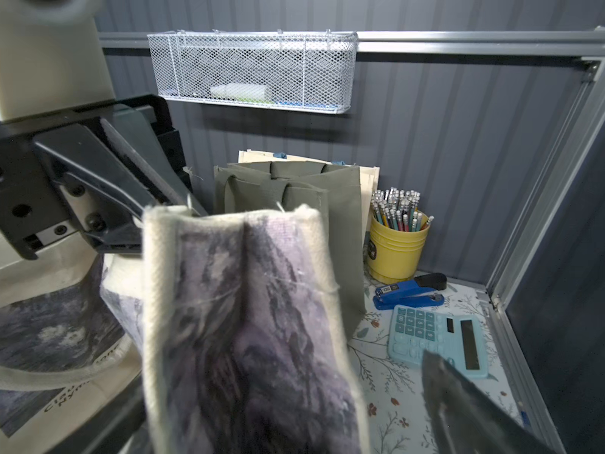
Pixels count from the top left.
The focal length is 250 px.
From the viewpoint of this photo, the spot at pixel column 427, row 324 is 47.8 centimetres away.
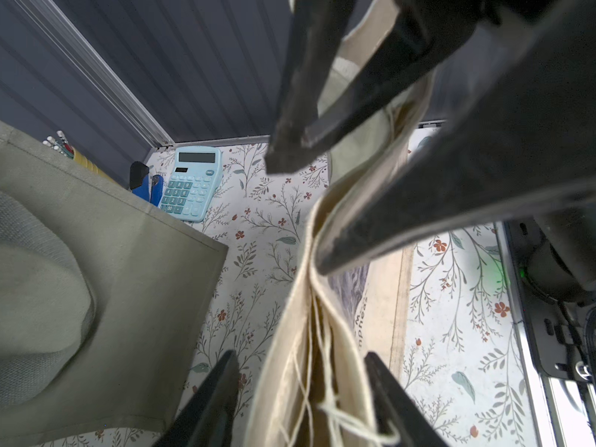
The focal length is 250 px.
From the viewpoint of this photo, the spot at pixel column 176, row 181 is 52.3 centimetres away.
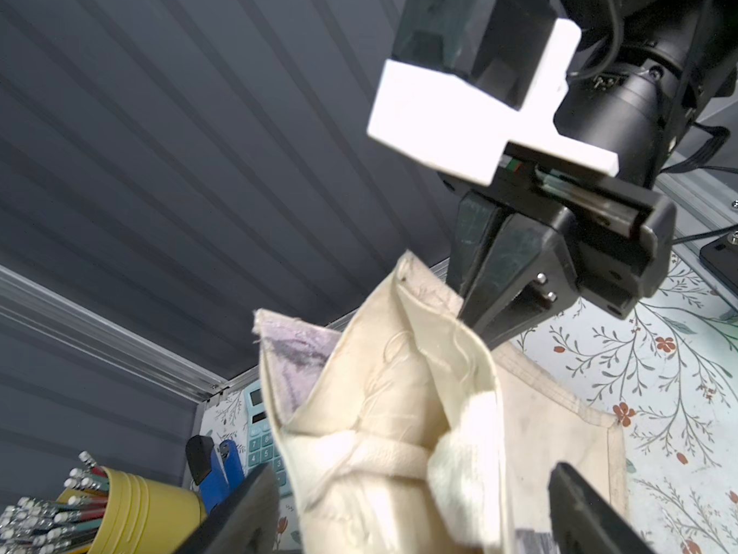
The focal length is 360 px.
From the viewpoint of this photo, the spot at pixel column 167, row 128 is 41.8 centimetres away.
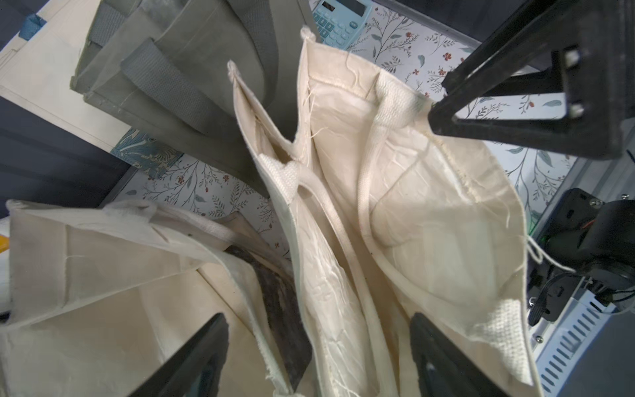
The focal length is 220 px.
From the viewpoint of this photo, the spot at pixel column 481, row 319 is 14.5 centimetres away.
